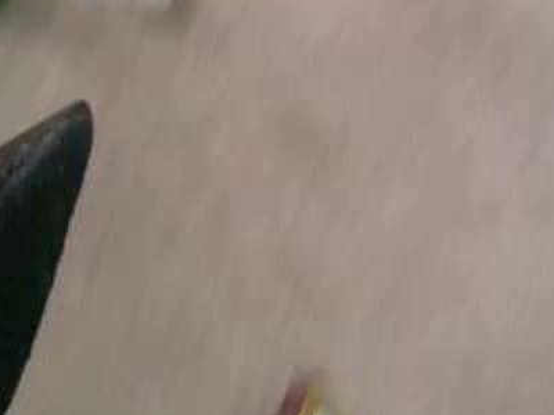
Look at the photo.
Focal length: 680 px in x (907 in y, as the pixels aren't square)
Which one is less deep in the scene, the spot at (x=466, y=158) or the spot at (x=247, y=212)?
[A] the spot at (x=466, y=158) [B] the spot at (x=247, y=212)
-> [B]
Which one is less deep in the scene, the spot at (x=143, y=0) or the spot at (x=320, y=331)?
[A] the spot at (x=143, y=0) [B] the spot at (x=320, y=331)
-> [B]
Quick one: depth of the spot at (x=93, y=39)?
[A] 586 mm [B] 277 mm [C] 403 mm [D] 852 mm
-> [C]
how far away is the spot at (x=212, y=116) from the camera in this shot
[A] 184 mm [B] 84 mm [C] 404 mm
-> [C]
